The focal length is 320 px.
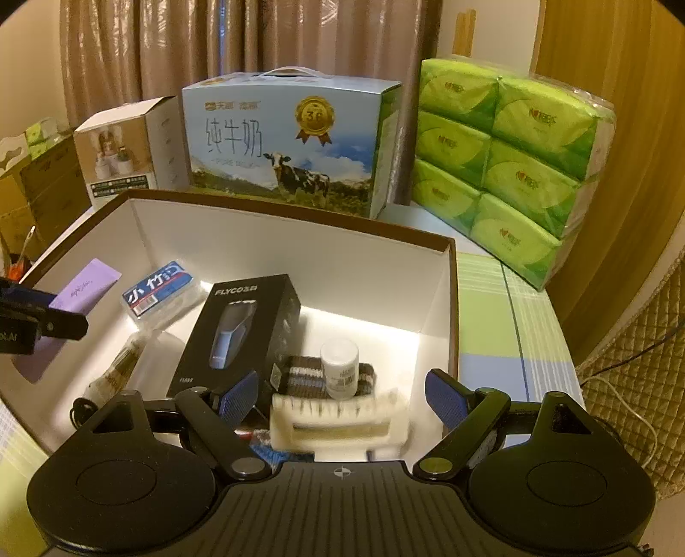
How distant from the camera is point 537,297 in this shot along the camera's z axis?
34.2 cm

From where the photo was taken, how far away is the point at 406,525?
0.134ft

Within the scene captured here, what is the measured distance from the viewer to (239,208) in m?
0.26

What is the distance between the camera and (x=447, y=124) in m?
0.35

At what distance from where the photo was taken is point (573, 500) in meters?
0.04

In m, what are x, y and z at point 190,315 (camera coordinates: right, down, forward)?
(-0.152, 0.022, 0.297)

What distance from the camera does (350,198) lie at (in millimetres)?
351

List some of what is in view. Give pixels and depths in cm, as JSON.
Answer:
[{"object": "open white box", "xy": [300, 240], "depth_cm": 26.3}, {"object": "blue packet", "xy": [161, 289], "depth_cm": 27.9}, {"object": "small white bottle", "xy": [341, 369], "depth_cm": 20.8}, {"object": "black FLYCO shaver box", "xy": [240, 330], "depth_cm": 22.9}]

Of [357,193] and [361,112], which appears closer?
[361,112]

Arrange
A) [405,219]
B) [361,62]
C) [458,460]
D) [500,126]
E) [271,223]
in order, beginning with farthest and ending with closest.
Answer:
1. [361,62]
2. [405,219]
3. [500,126]
4. [271,223]
5. [458,460]

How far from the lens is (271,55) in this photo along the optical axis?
73.8 cm

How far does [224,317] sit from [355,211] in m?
0.20

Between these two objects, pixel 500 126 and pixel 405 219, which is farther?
pixel 405 219

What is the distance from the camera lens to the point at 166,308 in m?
0.28

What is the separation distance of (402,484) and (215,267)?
0.996 feet

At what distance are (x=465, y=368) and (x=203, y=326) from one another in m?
0.23

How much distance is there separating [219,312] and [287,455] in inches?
4.94

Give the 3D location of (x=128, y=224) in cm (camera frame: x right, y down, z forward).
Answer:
(-22.9, -7.6, 28.3)
